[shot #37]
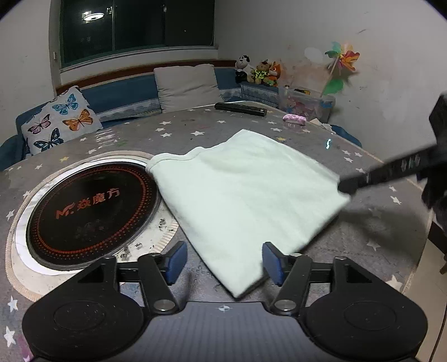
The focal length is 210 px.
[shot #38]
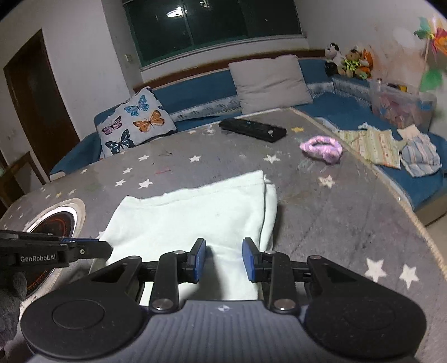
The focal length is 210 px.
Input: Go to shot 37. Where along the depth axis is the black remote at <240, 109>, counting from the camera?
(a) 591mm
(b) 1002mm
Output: (a)
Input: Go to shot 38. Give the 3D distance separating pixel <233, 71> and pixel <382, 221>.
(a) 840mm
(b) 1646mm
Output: (b)
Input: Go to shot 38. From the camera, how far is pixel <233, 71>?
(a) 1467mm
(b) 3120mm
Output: (a)
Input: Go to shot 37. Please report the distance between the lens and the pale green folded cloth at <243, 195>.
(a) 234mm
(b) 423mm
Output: (a)
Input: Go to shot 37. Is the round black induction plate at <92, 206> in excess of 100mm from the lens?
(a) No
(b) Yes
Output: (b)
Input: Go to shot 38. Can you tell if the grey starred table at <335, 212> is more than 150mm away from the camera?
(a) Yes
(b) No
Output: (a)
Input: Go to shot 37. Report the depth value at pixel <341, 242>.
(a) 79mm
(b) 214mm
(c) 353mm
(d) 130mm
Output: (b)
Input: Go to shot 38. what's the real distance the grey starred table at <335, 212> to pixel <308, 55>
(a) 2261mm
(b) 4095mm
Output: (a)
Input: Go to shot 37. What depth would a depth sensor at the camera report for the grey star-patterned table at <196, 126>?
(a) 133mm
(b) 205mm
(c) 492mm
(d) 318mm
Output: (c)
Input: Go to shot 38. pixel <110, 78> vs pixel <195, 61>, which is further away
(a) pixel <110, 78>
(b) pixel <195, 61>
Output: (b)
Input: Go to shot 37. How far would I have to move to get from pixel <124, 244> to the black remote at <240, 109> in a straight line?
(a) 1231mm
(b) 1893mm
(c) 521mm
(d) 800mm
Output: (c)
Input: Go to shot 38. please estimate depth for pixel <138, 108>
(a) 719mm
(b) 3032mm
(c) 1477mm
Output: (c)
